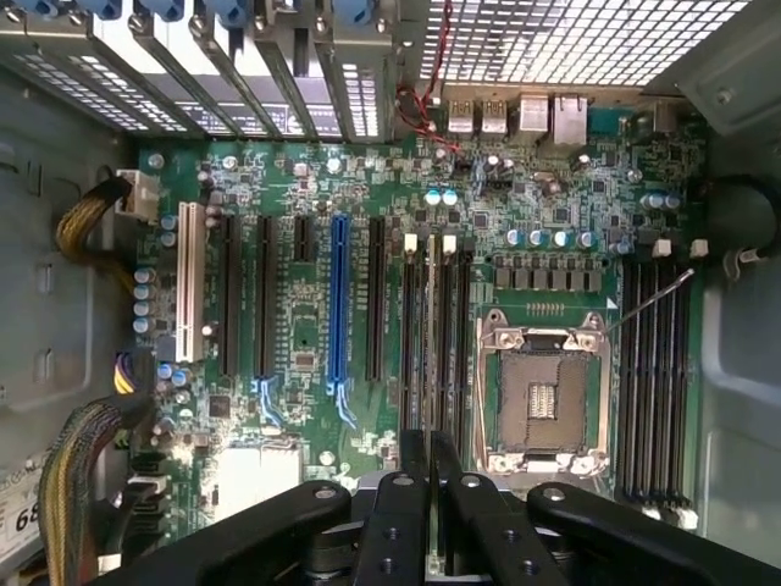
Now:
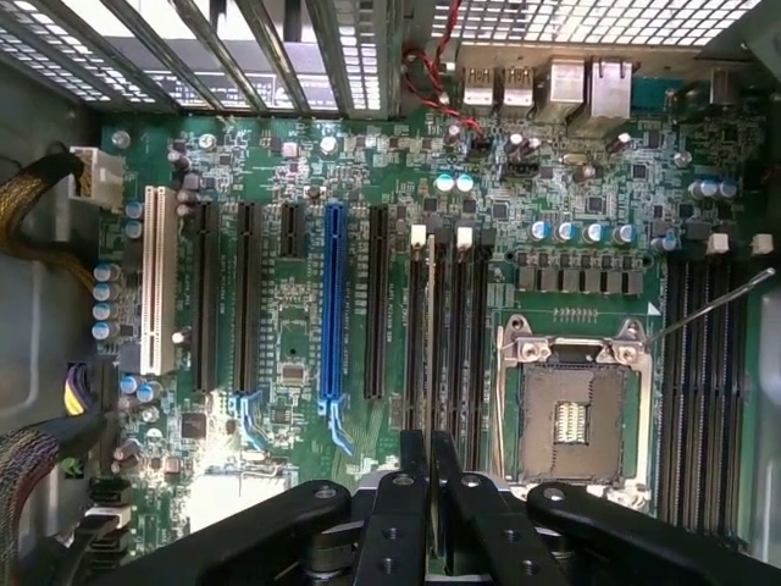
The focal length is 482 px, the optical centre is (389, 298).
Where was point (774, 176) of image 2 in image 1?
[711, 190]
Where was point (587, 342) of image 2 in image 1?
[555, 332]
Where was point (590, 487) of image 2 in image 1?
[558, 456]
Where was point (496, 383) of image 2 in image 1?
[477, 368]
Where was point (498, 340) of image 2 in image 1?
[479, 330]
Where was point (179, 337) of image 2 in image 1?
[208, 330]
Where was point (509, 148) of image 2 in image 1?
[487, 167]
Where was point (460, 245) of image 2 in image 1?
[446, 251]
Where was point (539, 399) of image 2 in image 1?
[515, 381]
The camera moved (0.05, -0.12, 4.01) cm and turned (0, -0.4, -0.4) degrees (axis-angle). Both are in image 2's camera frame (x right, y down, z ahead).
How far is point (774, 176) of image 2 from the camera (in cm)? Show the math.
In image 1: (711, 190)
Lens distortion: small
Corrected for the turn = (711, 190) rotated by (0, 0.4, 0.4) degrees = (717, 192)
Shift in x = 717 - 774 = -57 px
Pixels from centre = 717 - 389 = 328 px
Depth = (focal length × move right - pixels from centre × move ahead) / shift = (482 × 0.05 - 328 × 4.01) / (-57) = (24.1 - 1315.28) / (-57) = -1291.18 / (-57) = 22.7 cm
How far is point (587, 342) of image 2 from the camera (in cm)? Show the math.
In image 1: (555, 332)
Lens distortion: small
Corrected for the turn = (555, 332) rotated by (0, 0.4, 0.4) degrees = (559, 333)
Shift in x = 559 - 587 = -28 px
Pixels from centre = 559 - 389 = 170 px
Depth = (focal length × move right - pixels from centre × move ahead) / shift = (482 × 0.05 - 170 × 4.01) / (-28) = (24.1 - 681.7) / (-28) = -657.6 / (-28) = 23.5 cm
